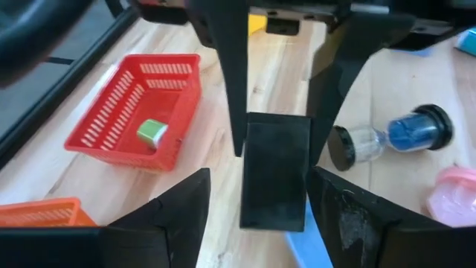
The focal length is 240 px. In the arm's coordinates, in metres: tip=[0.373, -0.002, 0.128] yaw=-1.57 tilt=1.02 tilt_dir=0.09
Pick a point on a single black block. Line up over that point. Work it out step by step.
Single black block: pixel (274, 167)
Going straight down, the gripper lands at: (264, 193)
Error right in the picture ~ 0.006 m
Error up in the picture ~ 0.011 m
Picture right, in the arm's axes = (cos(yaw), sin(yaw)) = (cos(-1.57), sin(-1.57)) = (0.001, -1.000)
Picture up, in the arm's axes = (-sin(yaw), cos(yaw)) = (1.000, 0.001)
Move = error right * picture right + error up * picture up = 0.006 * (0.001, -1.000) + 0.011 * (1.000, 0.001) = (0.011, -0.006) m
New position = tip + move = (0.373, -0.002) + (0.011, -0.006) = (0.384, -0.008) m
Length of the move = sqrt(0.011**2 + (-0.006)**2) = 0.013 m
Lined up to begin with (within 0.02 m)? 0.013 < 0.02, so yes
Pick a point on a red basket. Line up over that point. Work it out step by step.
Red basket: pixel (137, 112)
Going straight down, the gripper lands at: (264, 193)
Error right in the picture ~ -0.176 m
Error up in the picture ~ 0.184 m
Picture right, in the arm's axes = (cos(yaw), sin(yaw)) = (cos(-1.57), sin(-1.57)) = (0.001, -1.000)
Picture up, in the arm's axes = (-sin(yaw), cos(yaw)) = (1.000, 0.001)
Move = error right * picture right + error up * picture up = -0.176 * (0.001, -1.000) + 0.184 * (1.000, 0.001) = (0.184, 0.176) m
New position = tip + move = (0.373, -0.002) + (0.184, 0.176) = (0.557, 0.174) m
Length of the move = sqrt(0.184**2 + 0.176**2) = 0.255 m
Lined up to begin with (within 0.02 m)? 0.255 >= 0.02, so no
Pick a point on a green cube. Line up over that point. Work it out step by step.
Green cube: pixel (151, 132)
Going straight down, the gripper lands at: (264, 193)
Error right in the picture ~ -0.128 m
Error up in the picture ~ 0.122 m
Picture right, in the arm's axes = (cos(yaw), sin(yaw)) = (cos(-1.57), sin(-1.57)) = (0.001, -1.000)
Picture up, in the arm's axes = (-sin(yaw), cos(yaw)) = (1.000, 0.001)
Move = error right * picture right + error up * picture up = -0.128 * (0.001, -1.000) + 0.122 * (1.000, 0.001) = (0.122, 0.128) m
New position = tip + move = (0.373, -0.002) + (0.122, 0.128) = (0.495, 0.126) m
Length of the move = sqrt(0.122**2 + 0.128**2) = 0.177 m
Lined up to begin with (within 0.02 m)? 0.177 >= 0.02, so no
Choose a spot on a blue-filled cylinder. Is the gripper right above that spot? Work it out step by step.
Blue-filled cylinder: pixel (394, 137)
Going straight down, the gripper lands at: (264, 193)
Error right in the picture ~ 0.126 m
Error up in the picture ~ 0.091 m
Picture right, in the arm's axes = (cos(yaw), sin(yaw)) = (cos(-1.57), sin(-1.57)) = (0.001, -1.000)
Picture up, in the arm's axes = (-sin(yaw), cos(yaw)) = (1.000, 0.001)
Move = error right * picture right + error up * picture up = 0.126 * (0.001, -1.000) + 0.091 * (1.000, 0.001) = (0.091, -0.126) m
New position = tip + move = (0.373, -0.002) + (0.091, -0.126) = (0.464, -0.128) m
Length of the move = sqrt(0.091**2 + (-0.126)**2) = 0.155 m
Lined up (within 0.02 m)? 0.155 >= 0.02, so no
